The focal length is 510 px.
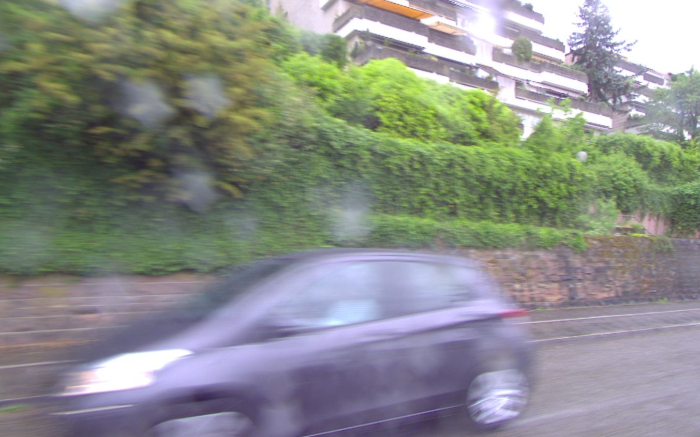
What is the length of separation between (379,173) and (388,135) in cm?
163

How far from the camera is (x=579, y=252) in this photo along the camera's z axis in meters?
14.1

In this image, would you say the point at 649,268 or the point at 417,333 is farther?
the point at 649,268

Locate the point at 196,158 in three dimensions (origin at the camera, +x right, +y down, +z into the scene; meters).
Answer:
(-2.56, -0.95, 8.61)

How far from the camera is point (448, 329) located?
3.97 metres

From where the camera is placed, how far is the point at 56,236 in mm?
7916

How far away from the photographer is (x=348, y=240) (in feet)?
33.6

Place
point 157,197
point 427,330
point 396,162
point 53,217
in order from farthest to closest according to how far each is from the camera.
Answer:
point 396,162
point 157,197
point 53,217
point 427,330

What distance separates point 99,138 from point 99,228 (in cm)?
147

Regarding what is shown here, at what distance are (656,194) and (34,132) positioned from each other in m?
20.5

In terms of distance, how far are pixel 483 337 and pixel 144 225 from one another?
21.6ft

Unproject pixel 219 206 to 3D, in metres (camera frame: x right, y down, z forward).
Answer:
(-2.39, -0.20, 9.42)

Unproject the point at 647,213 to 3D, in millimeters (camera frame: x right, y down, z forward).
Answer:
(11614, -183, 19767)

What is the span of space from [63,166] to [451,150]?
8261 mm

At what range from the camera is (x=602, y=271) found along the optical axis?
1433 cm

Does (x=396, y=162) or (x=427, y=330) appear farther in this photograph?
(x=396, y=162)

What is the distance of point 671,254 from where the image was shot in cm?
1622

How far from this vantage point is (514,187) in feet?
44.9

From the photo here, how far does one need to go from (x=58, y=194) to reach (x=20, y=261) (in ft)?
4.32

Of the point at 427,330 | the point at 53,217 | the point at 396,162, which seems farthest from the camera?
the point at 396,162

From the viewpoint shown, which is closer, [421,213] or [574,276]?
[421,213]

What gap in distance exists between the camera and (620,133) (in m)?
19.9

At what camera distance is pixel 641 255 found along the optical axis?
15420 mm
